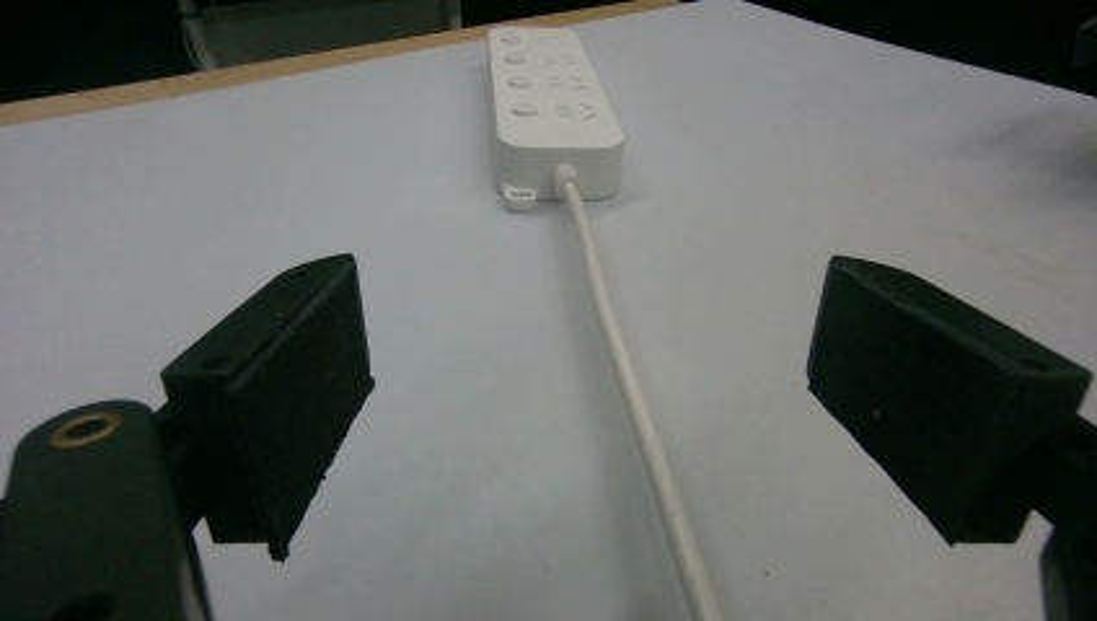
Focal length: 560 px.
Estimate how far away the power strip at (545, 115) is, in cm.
32.3
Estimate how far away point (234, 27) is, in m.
1.60
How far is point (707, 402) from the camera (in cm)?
20.7
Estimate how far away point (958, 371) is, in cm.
7.3
